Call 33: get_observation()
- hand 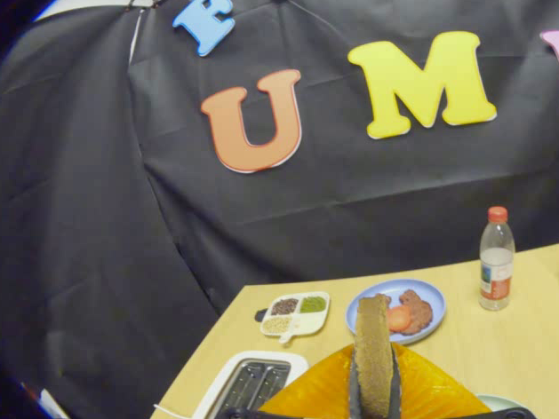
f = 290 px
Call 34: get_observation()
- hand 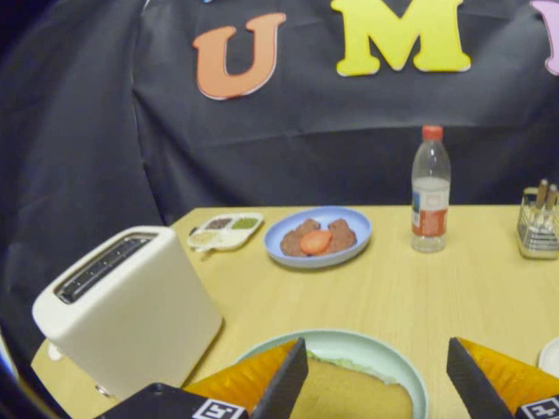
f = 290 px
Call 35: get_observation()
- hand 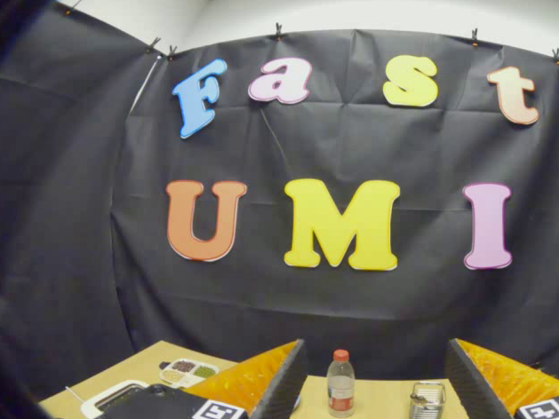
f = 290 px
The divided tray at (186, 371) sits seventy-one centimetres from the camera.
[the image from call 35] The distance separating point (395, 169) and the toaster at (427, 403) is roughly seventy-seven centimetres.
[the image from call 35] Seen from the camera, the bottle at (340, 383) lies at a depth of fifty centimetres.
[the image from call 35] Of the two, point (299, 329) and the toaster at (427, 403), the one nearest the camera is the toaster at (427, 403).
